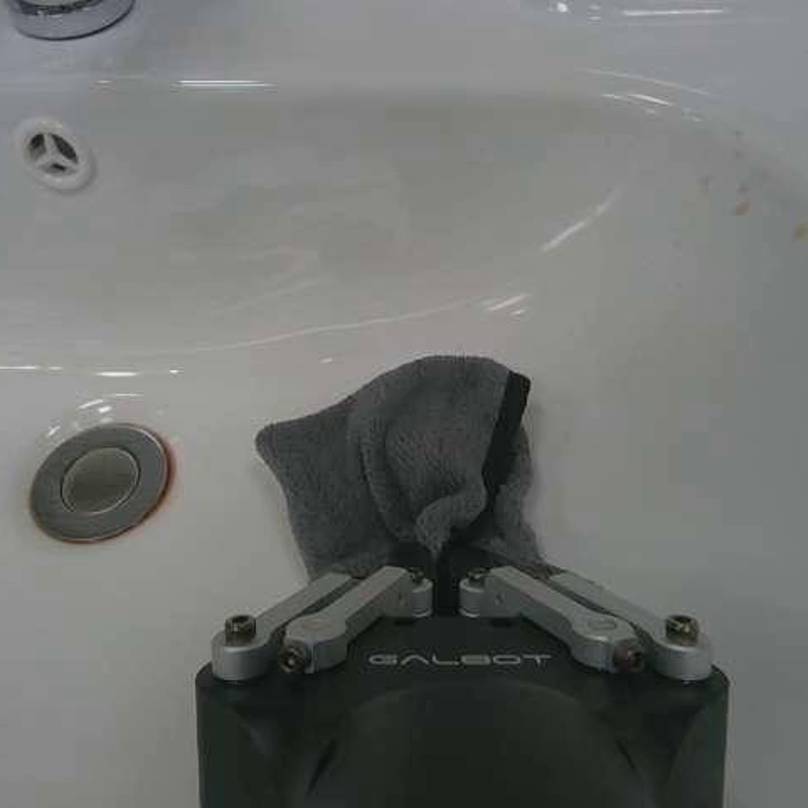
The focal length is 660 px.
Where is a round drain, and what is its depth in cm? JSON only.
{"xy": [100, 483], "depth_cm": 27.9}
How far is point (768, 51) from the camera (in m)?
0.222
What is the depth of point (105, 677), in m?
0.233
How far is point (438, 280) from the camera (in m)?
0.272
